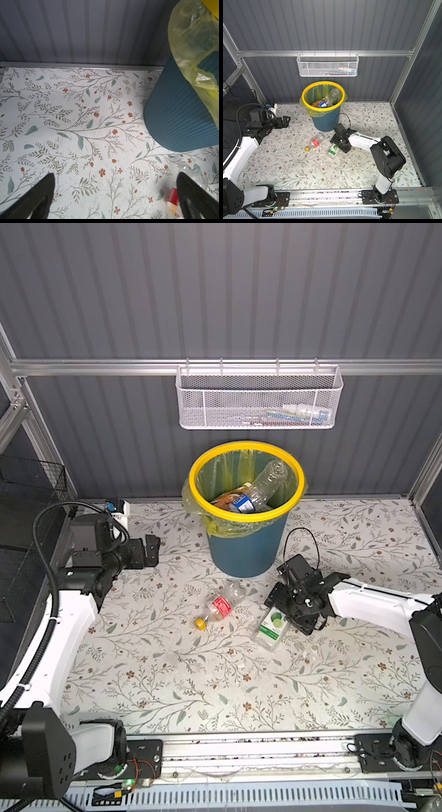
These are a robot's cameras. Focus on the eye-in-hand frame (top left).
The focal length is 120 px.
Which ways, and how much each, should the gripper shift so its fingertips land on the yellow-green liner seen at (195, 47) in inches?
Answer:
Right by 3.6 inches / up by 3.3 inches / forward by 3.5 inches
